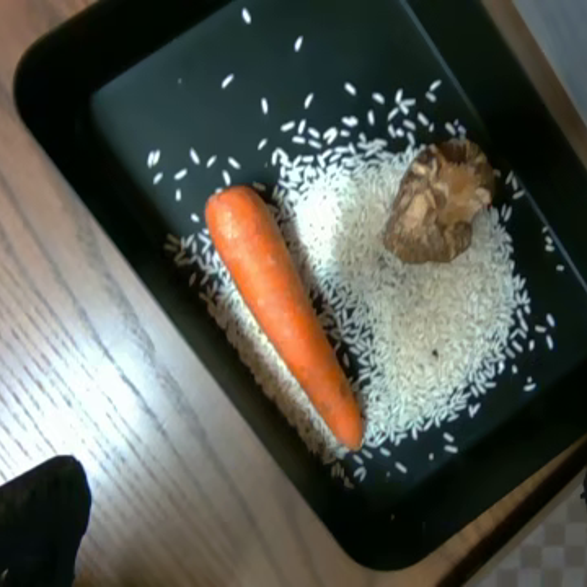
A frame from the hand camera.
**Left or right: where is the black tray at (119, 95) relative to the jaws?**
left

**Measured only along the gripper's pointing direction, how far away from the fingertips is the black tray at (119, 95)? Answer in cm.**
19.0

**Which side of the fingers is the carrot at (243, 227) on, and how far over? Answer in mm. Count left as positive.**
40

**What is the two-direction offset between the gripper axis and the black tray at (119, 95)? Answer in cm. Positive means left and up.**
10.2, 4.8

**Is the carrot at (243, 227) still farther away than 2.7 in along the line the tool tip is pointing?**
Yes

